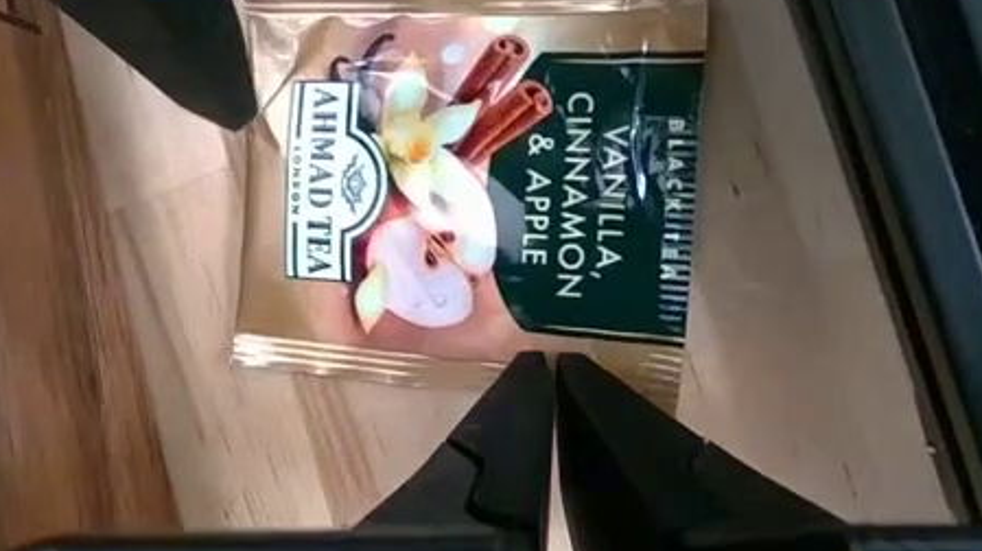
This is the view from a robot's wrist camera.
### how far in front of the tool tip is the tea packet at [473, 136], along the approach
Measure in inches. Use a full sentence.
The approach depth from the fingertips to the tea packet at [473, 136] is about 0.5 in.

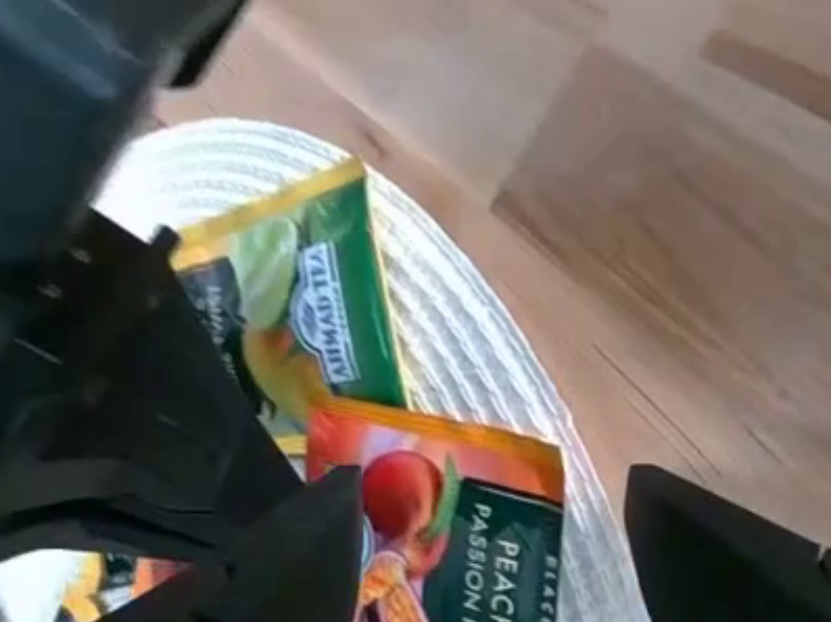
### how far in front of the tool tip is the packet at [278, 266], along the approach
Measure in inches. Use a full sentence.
The approach depth from the fingertips to the packet at [278, 266] is about 3.3 in.

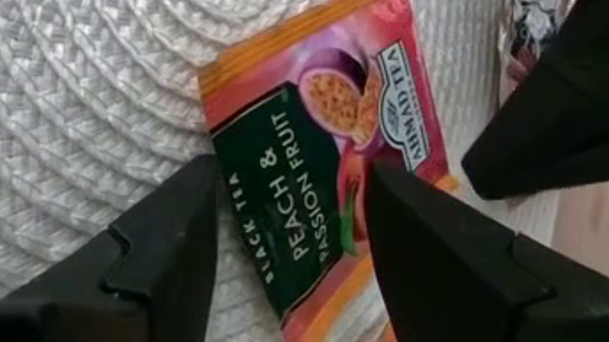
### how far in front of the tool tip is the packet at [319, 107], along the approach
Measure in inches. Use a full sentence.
The approach depth from the fingertips to the packet at [319, 107] is about 0.8 in.

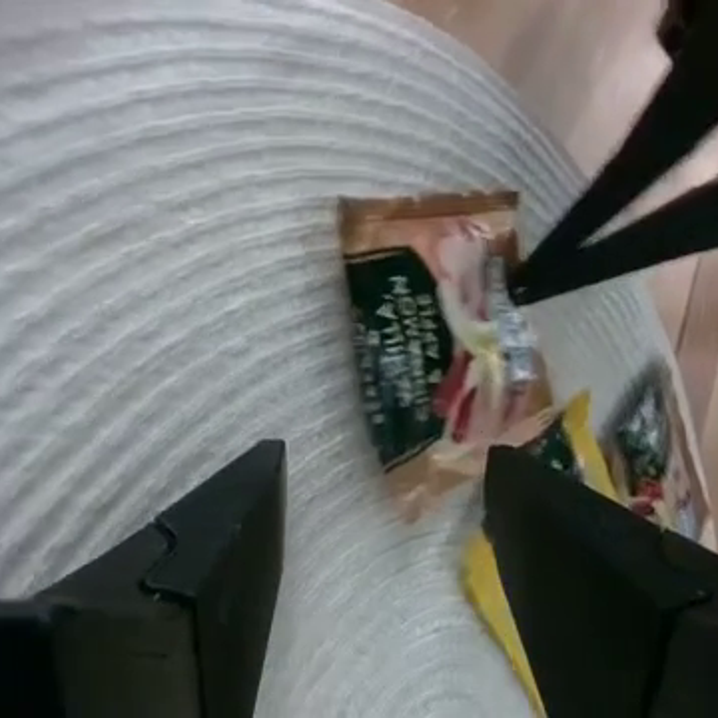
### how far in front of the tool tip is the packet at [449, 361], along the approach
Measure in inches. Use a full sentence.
The approach depth from the fingertips to the packet at [449, 361] is about 1.7 in.

